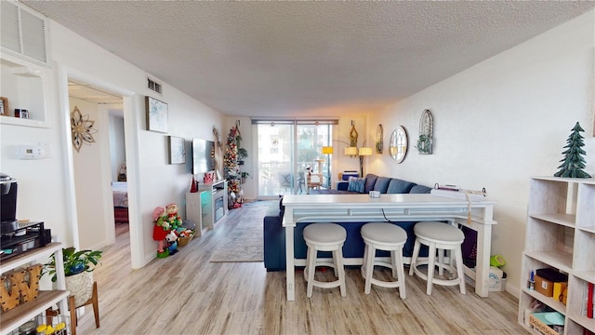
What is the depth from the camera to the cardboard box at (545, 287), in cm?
169.5
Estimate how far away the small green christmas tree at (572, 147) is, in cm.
159.9
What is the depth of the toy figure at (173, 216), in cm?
315.2
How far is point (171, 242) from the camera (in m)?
3.096
